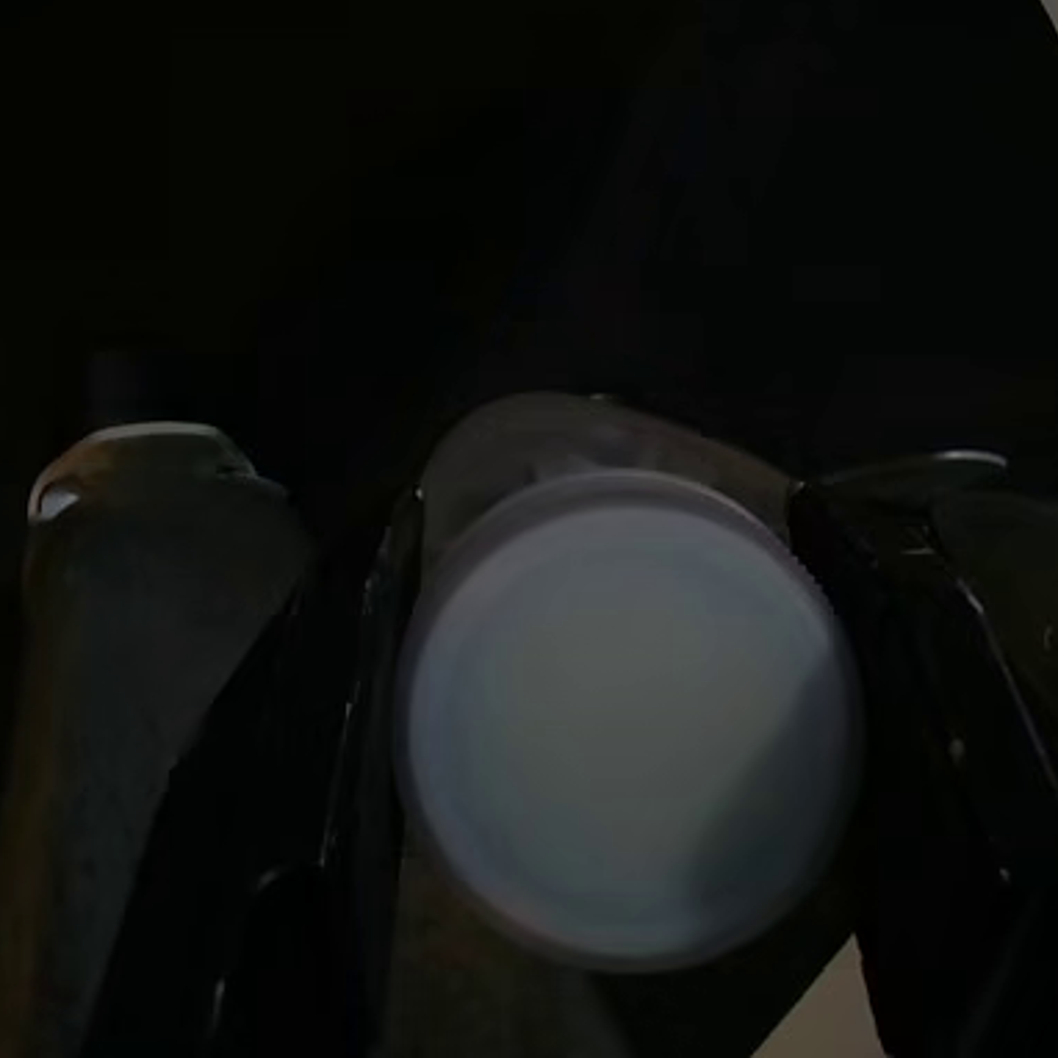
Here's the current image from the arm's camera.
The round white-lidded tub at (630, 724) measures 4 cm across.
